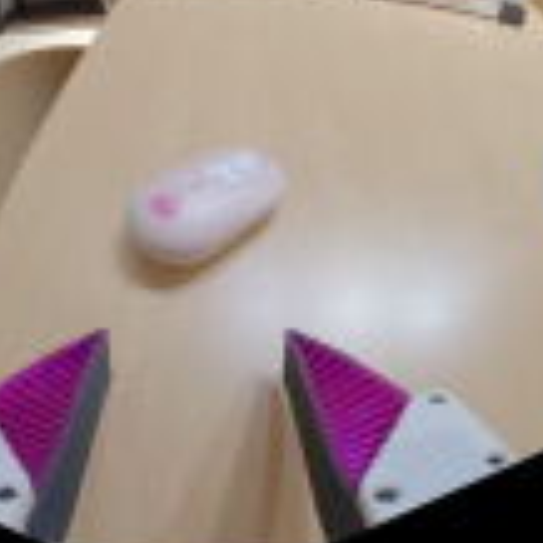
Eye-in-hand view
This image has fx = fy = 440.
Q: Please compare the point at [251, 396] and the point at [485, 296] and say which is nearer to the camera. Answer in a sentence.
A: I'd say the point at [251, 396].
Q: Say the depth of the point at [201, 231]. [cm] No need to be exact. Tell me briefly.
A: Maybe 23 cm.
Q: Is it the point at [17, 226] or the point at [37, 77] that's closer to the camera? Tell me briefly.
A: Closer: the point at [17, 226]
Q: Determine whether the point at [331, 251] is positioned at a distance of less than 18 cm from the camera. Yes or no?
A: no
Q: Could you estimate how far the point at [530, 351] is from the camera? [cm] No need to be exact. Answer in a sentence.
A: Its depth is about 24 cm.
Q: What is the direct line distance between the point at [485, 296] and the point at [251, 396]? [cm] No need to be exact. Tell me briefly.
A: Around 16 cm, point to point.
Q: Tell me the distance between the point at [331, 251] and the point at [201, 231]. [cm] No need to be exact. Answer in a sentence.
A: That's roughly 8 cm.
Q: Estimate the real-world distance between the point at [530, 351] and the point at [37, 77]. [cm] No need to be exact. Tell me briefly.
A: Best guess: 55 cm.
